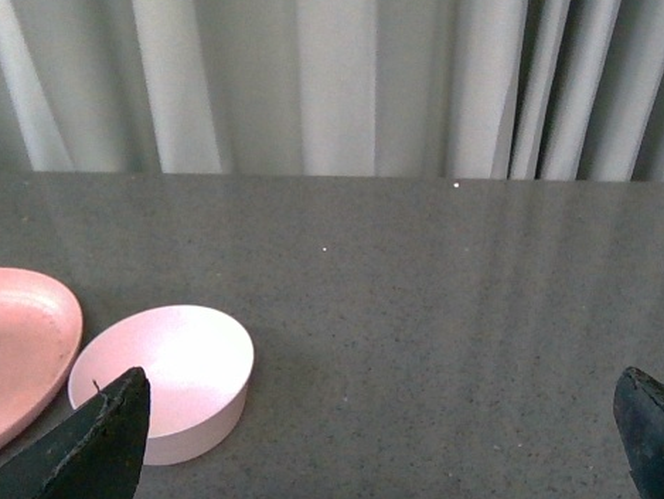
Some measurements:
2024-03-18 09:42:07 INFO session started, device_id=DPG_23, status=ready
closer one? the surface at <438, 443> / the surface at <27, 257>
The surface at <438, 443>
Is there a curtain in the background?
Yes, there is
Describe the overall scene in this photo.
A dark grey speckled surface stretches toward pale grey curtains at the back. Pink dishware sits on the left side, while the rest of the surface is mostly empty. Dark gripper fingers show at the lower left and right edges.
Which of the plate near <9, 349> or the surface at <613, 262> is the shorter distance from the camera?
The plate near <9, 349>
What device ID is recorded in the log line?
The device ID is DPG_23.
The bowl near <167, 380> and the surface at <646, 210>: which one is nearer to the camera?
The bowl near <167, 380>
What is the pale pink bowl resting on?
A dark grey speckled surface
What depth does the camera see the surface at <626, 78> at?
About 0.628 m
